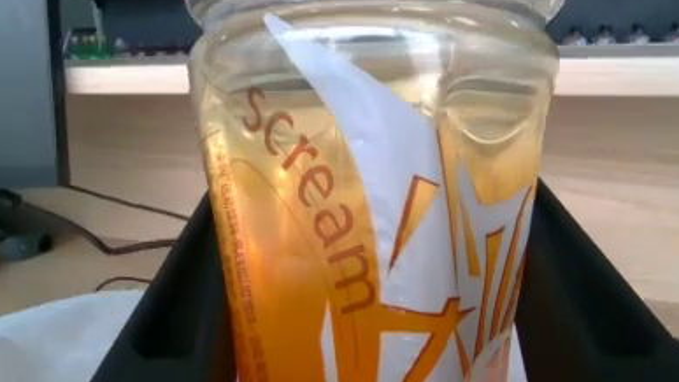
Between pixel [144, 254] and pixel [586, 84], the lens is nearest to pixel [586, 84].
From the lens, pixel [130, 174] is about 518mm away.
Seen from the camera, of pixel [62, 316] and pixel [174, 191] the further one is pixel [174, 191].
Relative to the camera, pixel [676, 295] sits at a depth of 393mm.
Pixel [90, 139] sits 521mm from the camera.
